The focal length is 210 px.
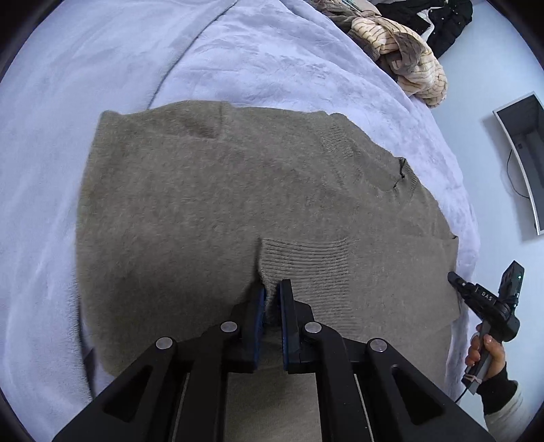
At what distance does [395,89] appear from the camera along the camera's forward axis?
27.7 centimetres

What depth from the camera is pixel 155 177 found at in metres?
0.11

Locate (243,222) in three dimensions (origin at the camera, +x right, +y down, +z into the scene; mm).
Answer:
(-17, -7, 125)

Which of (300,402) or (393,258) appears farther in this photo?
(393,258)

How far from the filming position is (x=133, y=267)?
0.305 feet

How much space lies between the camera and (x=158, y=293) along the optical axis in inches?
3.78

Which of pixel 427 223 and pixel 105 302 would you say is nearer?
pixel 105 302

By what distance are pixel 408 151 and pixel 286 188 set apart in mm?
261

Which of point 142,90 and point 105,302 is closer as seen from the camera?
point 105,302

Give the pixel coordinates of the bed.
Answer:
(85, 85)

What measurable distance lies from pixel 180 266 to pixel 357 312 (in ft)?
0.43

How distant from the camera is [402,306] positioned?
0.578 ft

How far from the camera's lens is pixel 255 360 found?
6.7 cm

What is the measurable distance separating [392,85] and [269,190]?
1.204 feet

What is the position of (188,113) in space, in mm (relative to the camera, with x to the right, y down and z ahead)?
(-58, -83, 121)

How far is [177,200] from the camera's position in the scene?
0.364 feet

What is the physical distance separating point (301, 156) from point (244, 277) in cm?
9.7

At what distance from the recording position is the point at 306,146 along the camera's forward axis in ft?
0.51
